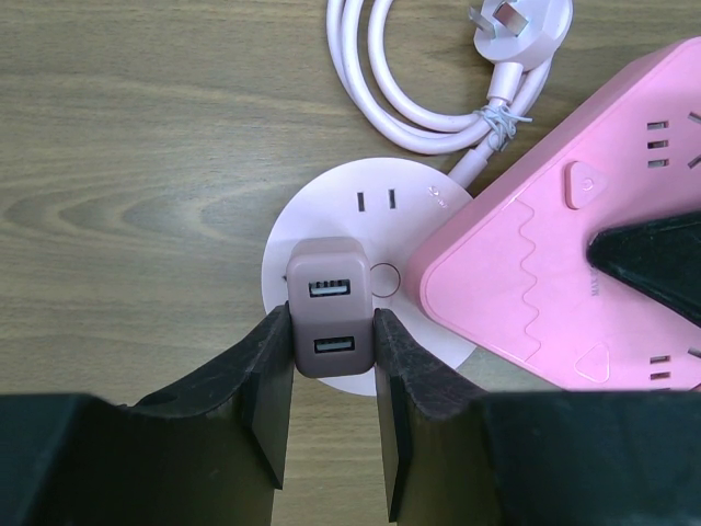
[request] Estimate how far from the lens the spot at pixel [287, 274] is.
[reply] 129 mm
[request] The spot at pixel [273, 196] from the spot at pixel [287, 274], distance?
[reply] 79 mm
[request] What distance separates the spot at pixel [271, 111] from the camera?
[reply] 193 mm
[request] Which one's further back, the spot at pixel [273, 196] or the spot at pixel [685, 173]?
[reply] the spot at pixel [273, 196]
[request] Which has the larger depth value, the spot at pixel [329, 288] or the spot at pixel [255, 160]?
[reply] the spot at pixel [255, 160]
